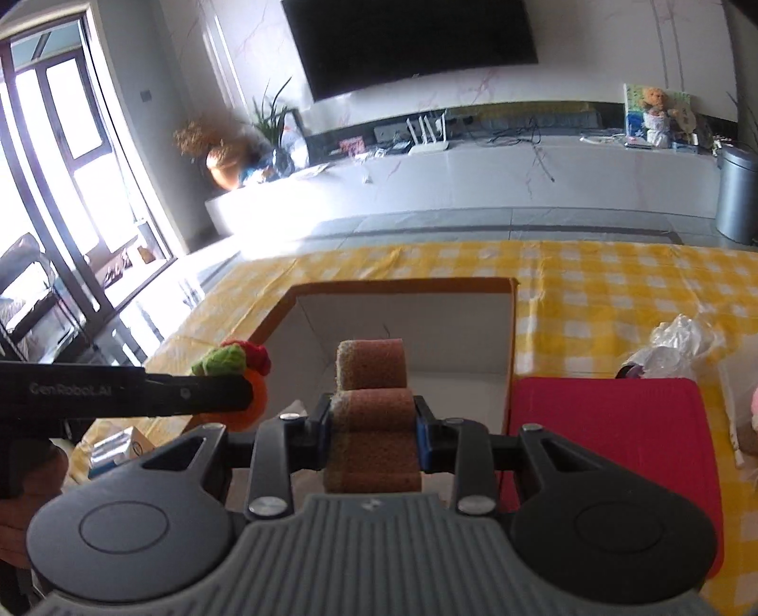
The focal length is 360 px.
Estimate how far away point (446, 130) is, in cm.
164.2
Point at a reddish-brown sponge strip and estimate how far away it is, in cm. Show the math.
Location: (359, 409)
Opposite edges: (331, 410), (415, 409)
Apparent span = √((415 - 331)² + (410 - 409)²) = 84 px
Physical span ≈ 2.8 cm
Depth = focal length × physical span / apparent span = 360 × 2.8 / 84 = 12.0 cm
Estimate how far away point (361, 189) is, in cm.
180.8
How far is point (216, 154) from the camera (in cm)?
197.8
